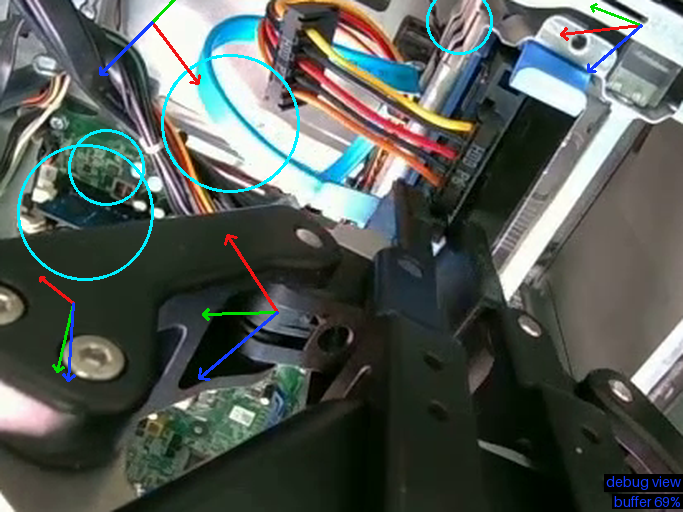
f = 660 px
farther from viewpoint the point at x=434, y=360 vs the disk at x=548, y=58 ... disk at x=548, y=58
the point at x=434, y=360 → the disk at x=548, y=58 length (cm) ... 7.9
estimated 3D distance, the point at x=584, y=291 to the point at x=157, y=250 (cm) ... 21.8
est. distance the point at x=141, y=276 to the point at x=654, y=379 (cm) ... 12.9
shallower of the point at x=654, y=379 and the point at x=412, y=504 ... point at x=412, y=504
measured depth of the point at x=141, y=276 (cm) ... 8.7
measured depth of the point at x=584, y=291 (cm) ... 26.9
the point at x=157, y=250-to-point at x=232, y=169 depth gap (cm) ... 23.0
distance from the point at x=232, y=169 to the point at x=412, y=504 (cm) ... 27.2
